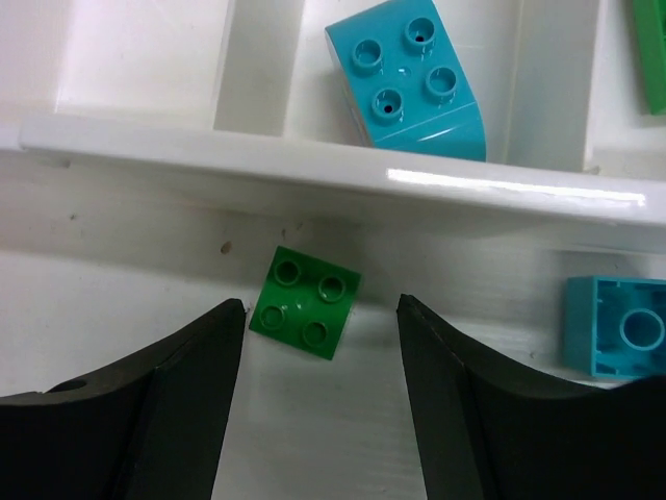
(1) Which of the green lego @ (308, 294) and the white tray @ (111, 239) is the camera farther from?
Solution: Looks like the white tray.
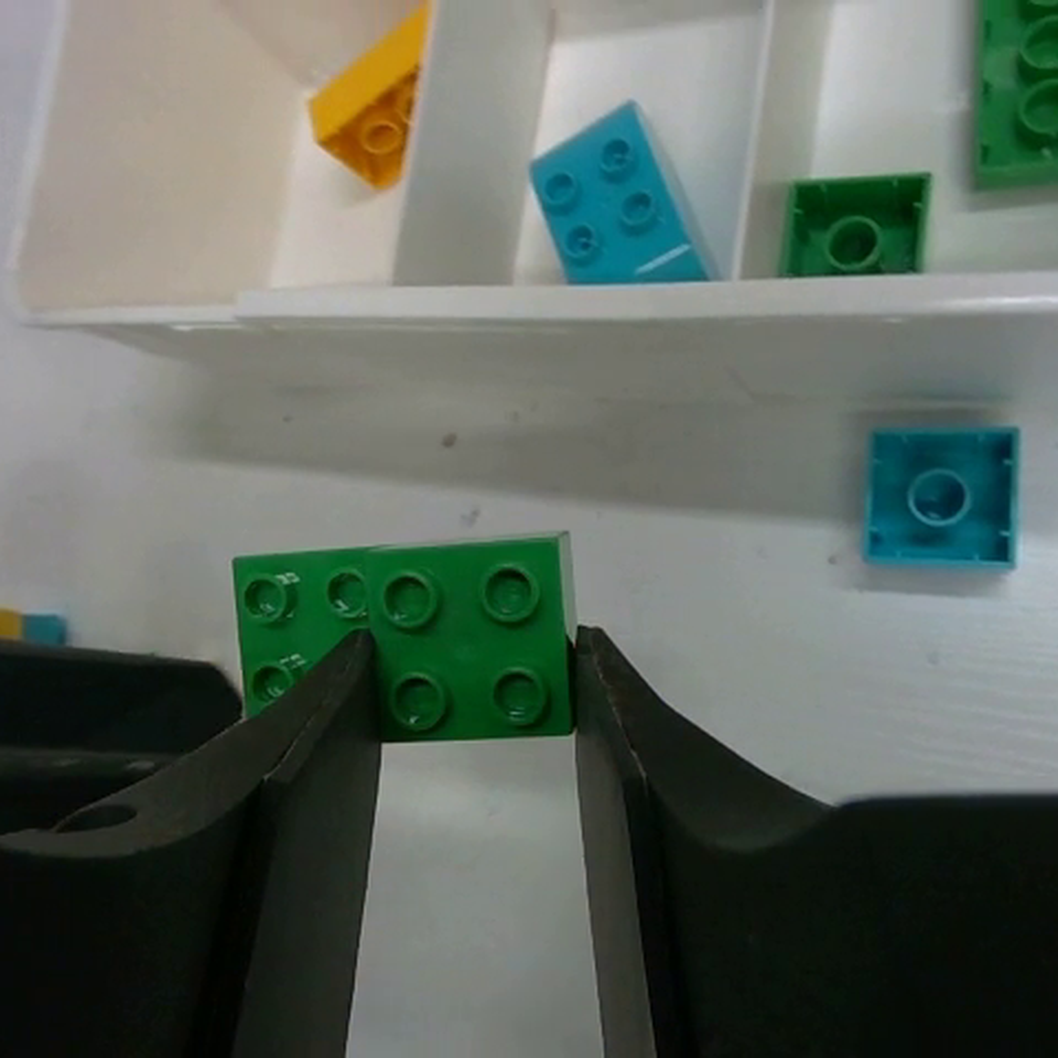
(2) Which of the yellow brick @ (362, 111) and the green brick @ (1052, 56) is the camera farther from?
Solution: Looks like the yellow brick.
